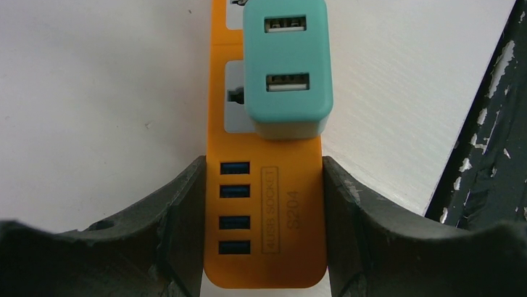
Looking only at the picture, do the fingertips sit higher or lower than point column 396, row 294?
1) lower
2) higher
2)

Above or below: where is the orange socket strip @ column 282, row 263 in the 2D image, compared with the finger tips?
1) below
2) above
1)

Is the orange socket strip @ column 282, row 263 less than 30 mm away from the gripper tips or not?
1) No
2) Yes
1)

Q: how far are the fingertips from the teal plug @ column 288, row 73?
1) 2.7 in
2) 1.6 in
1)

